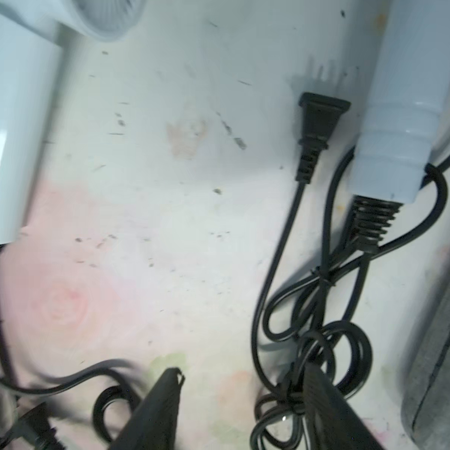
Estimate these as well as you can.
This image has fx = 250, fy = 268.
**Question:** To come at the white hammer-shaped blow dryer located at <18, 64> from its side facing away from the gripper, should you approach it from its left or right, in the camera's view?
1: right
2: left
**Answer:** 2

**Question:** In this frame rotated by 180 degrees, is the black plug located at <323, 110> to the right or left of the white hammer-shaped blow dryer located at <18, 64>?
1: left
2: right
**Answer:** 1

**Question:** From the wrist camera's view, on which side of the gripper, right or left, could another object sit while sharing the black plug located at <323, 110>'s side?
1: left
2: right
**Answer:** 2

